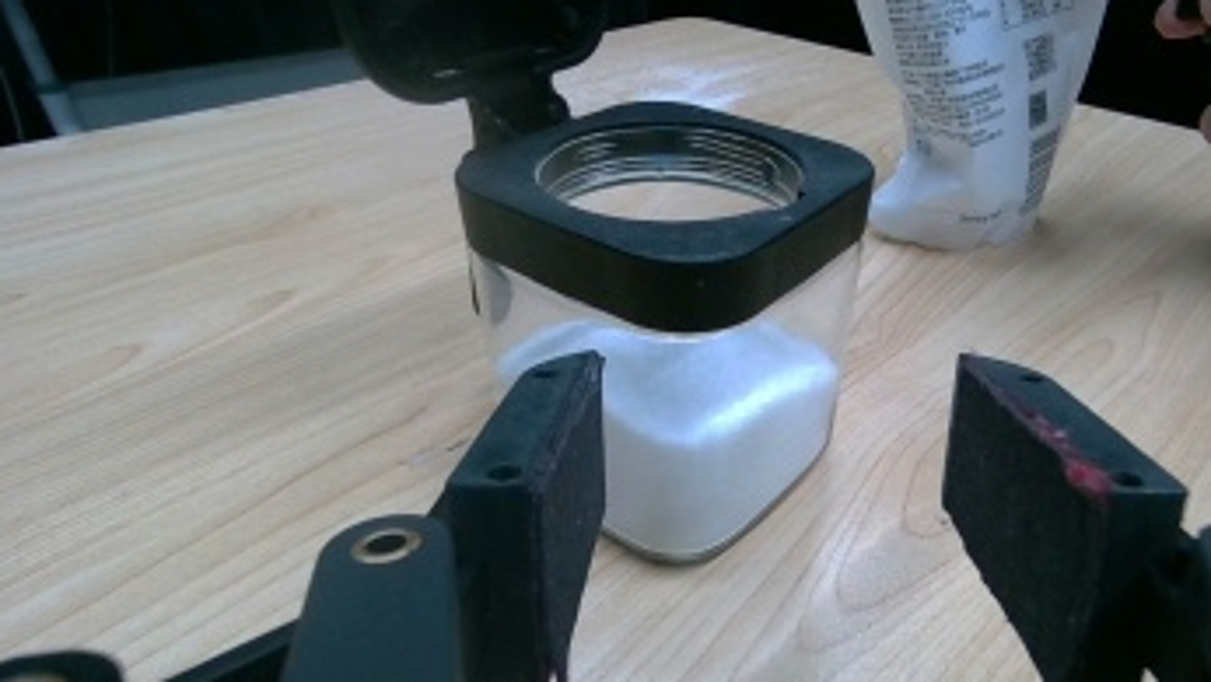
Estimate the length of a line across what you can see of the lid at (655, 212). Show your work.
True size ≈ 7.9 cm
Edge pixels: (463, 162), (828, 258)
Apparent size = √((828 - 463)² + (258 - 162)²) = 377 px
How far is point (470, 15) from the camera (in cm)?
16.8
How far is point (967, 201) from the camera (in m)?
0.289
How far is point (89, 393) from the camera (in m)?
0.223
